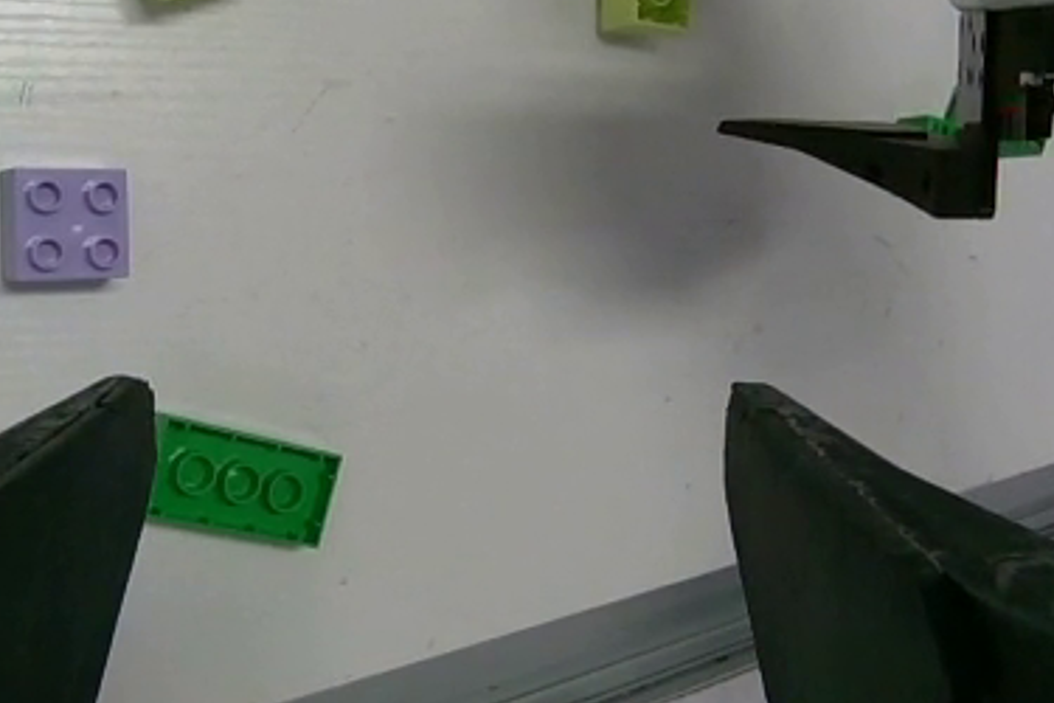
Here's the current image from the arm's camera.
Question: How wide is the purple brick, for grasping purposes? Report lengths in mm. Digits only.
Answer: 34

Question: the depth at the purple brick? Report lengths in mm. Digits only.
Answer: 310

